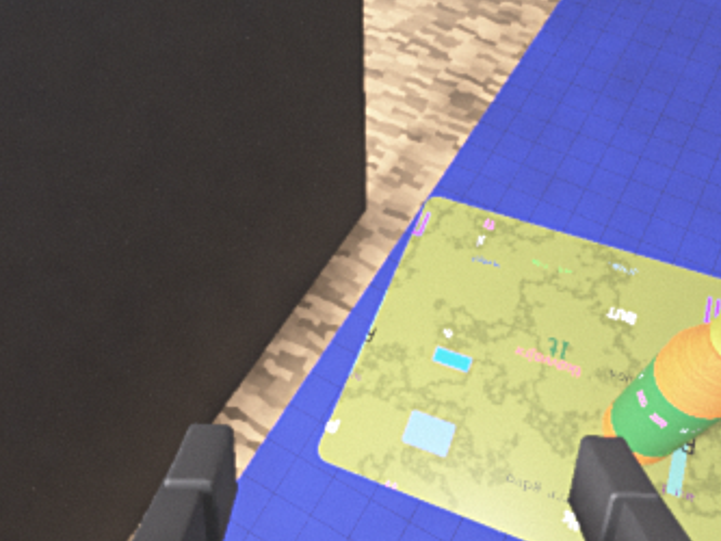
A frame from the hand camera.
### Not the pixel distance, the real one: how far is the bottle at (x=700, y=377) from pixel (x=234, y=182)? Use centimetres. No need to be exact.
65 cm.

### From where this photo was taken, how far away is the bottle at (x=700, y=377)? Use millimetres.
293 mm.

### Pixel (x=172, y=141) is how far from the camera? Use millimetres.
680 mm.

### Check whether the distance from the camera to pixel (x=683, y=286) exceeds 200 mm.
Yes.

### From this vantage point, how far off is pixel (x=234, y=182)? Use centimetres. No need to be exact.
83 cm.

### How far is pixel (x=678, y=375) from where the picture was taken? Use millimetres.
302 mm.

